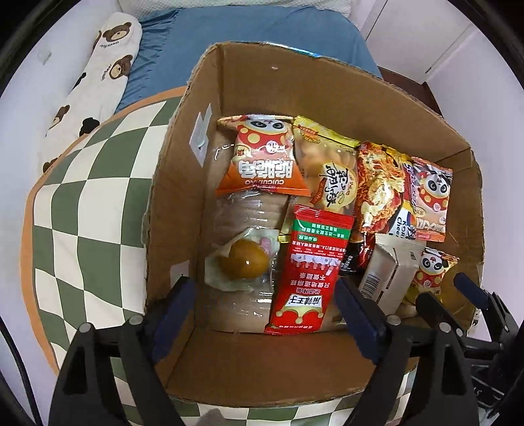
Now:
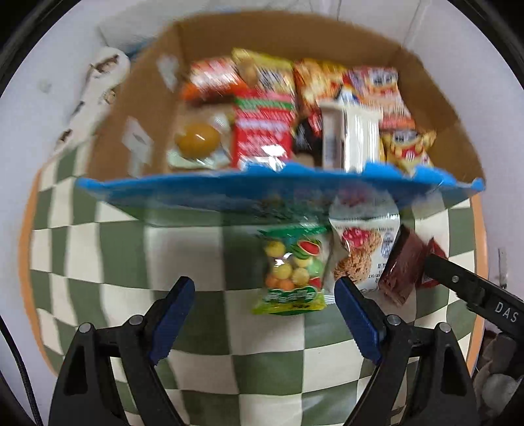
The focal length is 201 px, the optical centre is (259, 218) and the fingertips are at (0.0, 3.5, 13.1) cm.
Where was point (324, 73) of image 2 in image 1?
[389, 179]
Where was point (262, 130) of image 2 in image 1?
[315, 266]
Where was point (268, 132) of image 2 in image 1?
[319, 269]
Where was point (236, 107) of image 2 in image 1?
[293, 229]
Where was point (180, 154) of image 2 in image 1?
[219, 272]
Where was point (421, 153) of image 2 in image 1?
[437, 286]
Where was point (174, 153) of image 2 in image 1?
[212, 268]
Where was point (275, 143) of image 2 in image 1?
[324, 281]
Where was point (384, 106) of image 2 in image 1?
[428, 223]
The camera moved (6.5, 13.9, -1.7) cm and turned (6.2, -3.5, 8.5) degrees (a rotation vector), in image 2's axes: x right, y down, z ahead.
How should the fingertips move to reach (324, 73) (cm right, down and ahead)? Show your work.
Match in image 1: (389, 179)
Lens distortion: too large to triangulate
Depth ≈ 20.1 cm
Right of the camera ≈ 8.4 cm
Down from the camera ≈ -18.8 cm
From the fingertips = (right, down, depth) - fingertips = (8.4, -18.8, 20.1) - (0.0, 3.5, 13.1) = (8.4, -22.3, 7.0) cm
Would closing now pinch that exact spot? no
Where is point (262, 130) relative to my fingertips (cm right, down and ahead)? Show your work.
Match in image 1: (315, 266)
Lens distortion: small
Corrected for the turn = (315, 266) rotated by (-6.2, 3.5, -8.5) degrees = (339, 281)
Parallax in y = 281 - 130 = 151 px
Pixels from centre = 281 - 218 = 63 px
Depth = (focal length * move down - pixels from centre * move ahead) / parallax = (201 * 13.9 - 63 * (-1.7)) / 151 = (2793.9 - (-107.1)) / 151 = 2901 / 151 = 19.2 cm
Right of the camera ≈ 0.3 cm
Down from the camera ≈ -8.9 cm
From the fingertips = (right, down, depth) - fingertips = (0.3, -8.9, 19.2) - (0.0, 3.5, 13.1) = (0.3, -12.4, 6.1) cm
Would closing now pinch that exact spot? no
